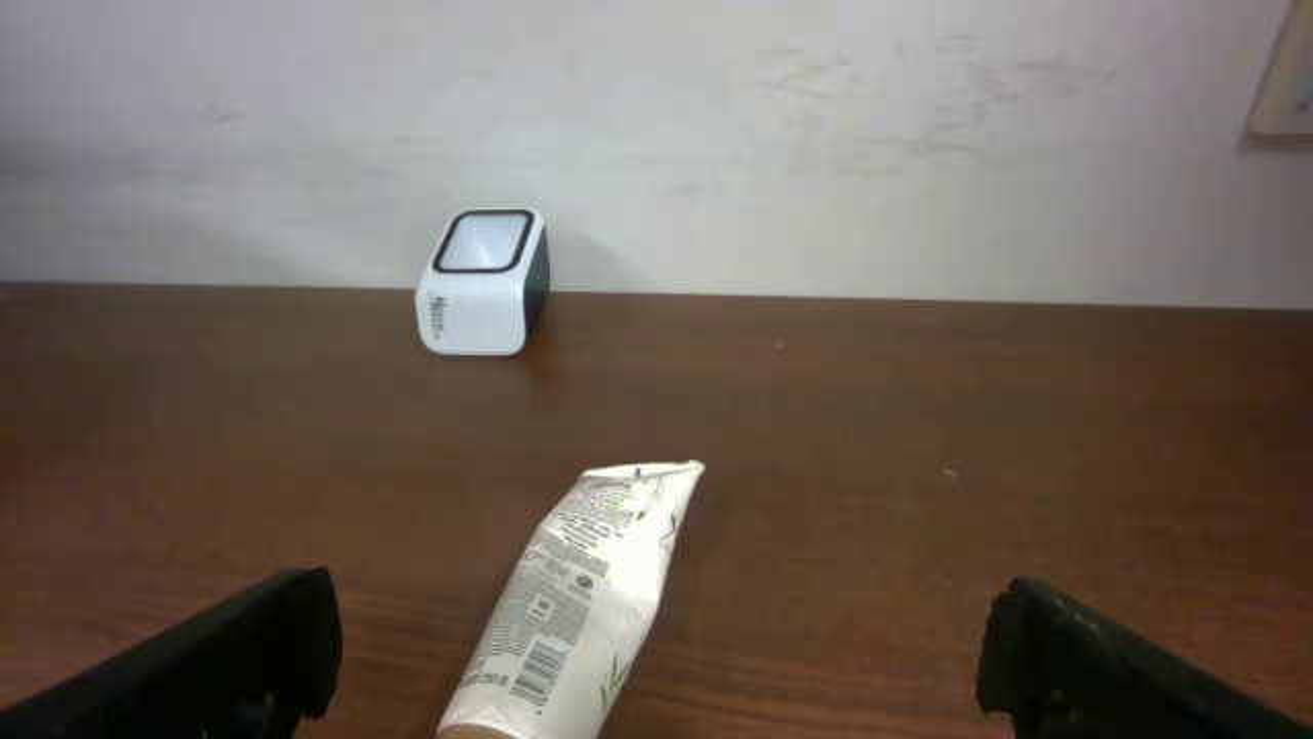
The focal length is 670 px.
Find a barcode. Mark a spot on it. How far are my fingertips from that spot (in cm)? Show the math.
Where the fingertips would meet: at (649, 612), depth ≈ 9.5 cm
Barcode: at (544, 664), depth ≈ 23.8 cm
Ahead = object depth - fingertip depth = 23.8 - 9.5 = 14.3 cm
Right of the fingertips ≈ -3.8 cm
Down from the fingertips ≈ 7.2 cm
Straight-line distance = sqrt(ahead^2 + right^2 + down^2) = sqrt(14.3^2 + (-3.8)^2 + 7.2^2) = 16.5 cm
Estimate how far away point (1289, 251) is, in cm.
52.6
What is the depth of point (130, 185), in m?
0.690
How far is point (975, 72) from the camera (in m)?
0.504
